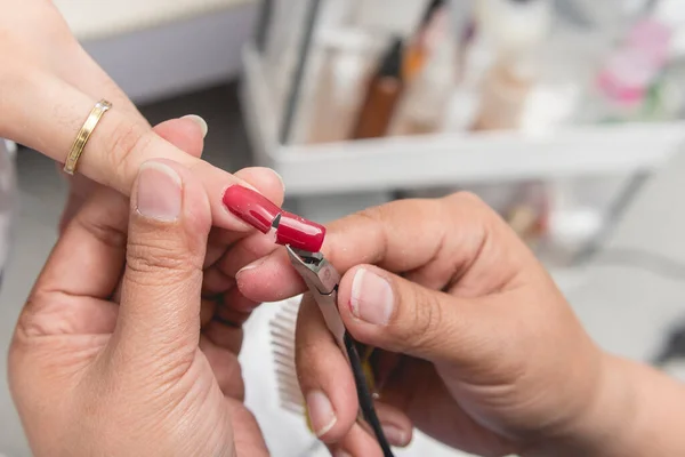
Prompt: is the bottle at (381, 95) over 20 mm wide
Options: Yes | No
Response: Yes

